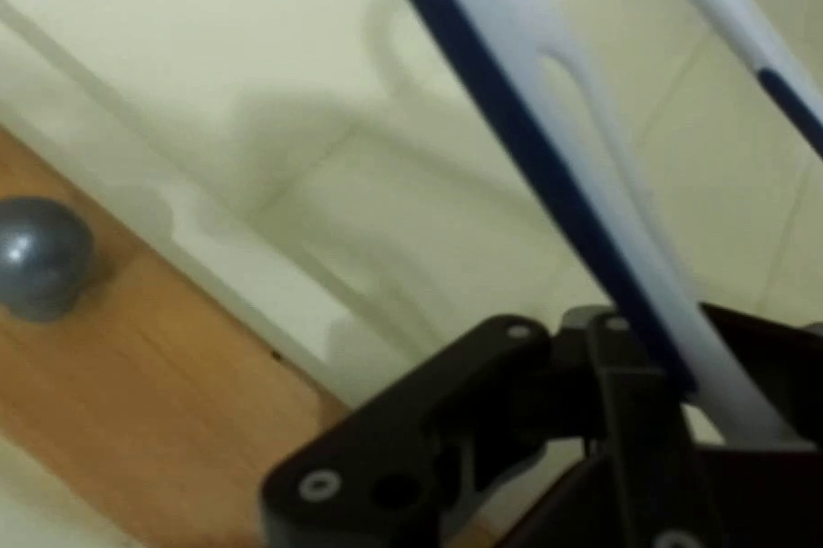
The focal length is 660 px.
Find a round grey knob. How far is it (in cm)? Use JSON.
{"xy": [27, 238], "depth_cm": 11.4}
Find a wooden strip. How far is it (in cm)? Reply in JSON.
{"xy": [140, 392], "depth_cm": 13.7}
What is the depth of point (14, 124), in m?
0.164
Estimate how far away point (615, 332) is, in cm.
12.2
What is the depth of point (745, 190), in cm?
32.6
